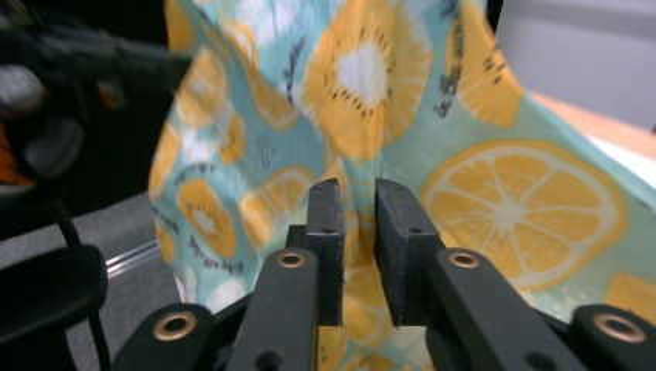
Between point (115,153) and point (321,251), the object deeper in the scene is point (115,153).
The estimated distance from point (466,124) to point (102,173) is 132.4 centimeters.
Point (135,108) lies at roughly 109.1 centimeters from the camera.
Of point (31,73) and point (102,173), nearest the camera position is point (31,73).
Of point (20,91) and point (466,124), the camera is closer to point (466,124).
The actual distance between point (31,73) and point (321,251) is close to 22.1 centimeters.
